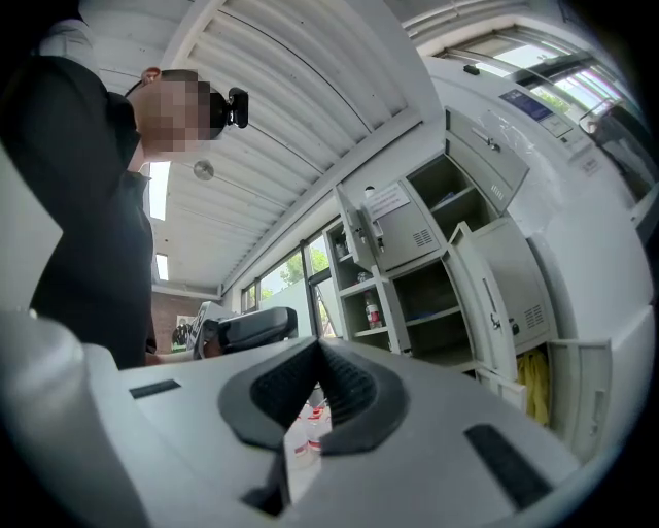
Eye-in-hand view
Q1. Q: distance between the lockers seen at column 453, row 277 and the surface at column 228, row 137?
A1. 1.99 m.

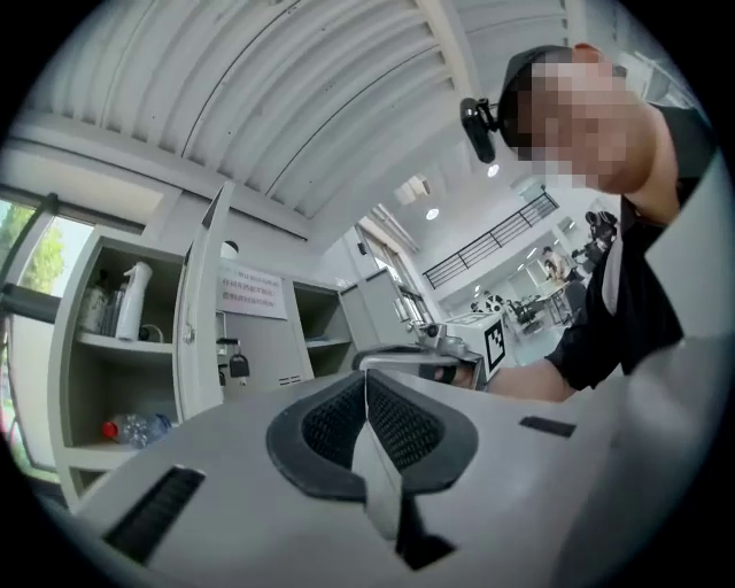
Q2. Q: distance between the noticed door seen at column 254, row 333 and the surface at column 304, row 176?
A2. 1.36 m.

